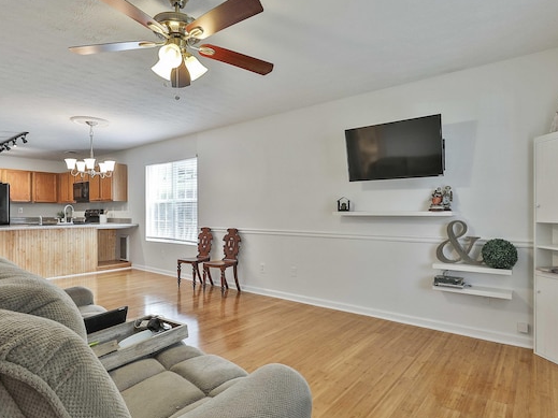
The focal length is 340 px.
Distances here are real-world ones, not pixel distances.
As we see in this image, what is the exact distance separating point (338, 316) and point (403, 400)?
1.69 meters

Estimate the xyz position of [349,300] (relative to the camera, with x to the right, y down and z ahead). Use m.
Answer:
(0.85, 1.09, 3.99)

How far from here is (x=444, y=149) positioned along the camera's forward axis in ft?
11.0

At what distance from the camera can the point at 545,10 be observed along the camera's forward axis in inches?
92.4

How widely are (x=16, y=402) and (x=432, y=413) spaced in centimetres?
217

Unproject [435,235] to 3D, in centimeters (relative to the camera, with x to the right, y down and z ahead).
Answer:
(160, 28, 343)

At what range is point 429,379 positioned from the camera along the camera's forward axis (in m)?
2.38

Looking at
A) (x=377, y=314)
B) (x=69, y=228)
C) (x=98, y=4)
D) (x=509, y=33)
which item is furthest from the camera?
(x=69, y=228)

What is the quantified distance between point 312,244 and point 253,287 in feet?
4.03

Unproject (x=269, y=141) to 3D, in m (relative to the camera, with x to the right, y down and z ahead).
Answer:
(-0.13, -0.96, 4.81)

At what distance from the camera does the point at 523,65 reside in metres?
3.01

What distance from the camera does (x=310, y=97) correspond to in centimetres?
403

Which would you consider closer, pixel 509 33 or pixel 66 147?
pixel 509 33

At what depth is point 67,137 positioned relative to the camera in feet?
19.2

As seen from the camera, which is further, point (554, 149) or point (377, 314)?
point (377, 314)

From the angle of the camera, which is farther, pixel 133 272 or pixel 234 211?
pixel 133 272

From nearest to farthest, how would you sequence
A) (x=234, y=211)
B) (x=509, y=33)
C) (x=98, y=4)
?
(x=98, y=4)
(x=509, y=33)
(x=234, y=211)

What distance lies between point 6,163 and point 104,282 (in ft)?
14.7

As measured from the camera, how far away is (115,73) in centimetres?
330

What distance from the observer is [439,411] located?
6.65ft

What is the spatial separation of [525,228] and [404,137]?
1360 mm

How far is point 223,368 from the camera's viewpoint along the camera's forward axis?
1.53m

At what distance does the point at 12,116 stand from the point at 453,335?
603 cm
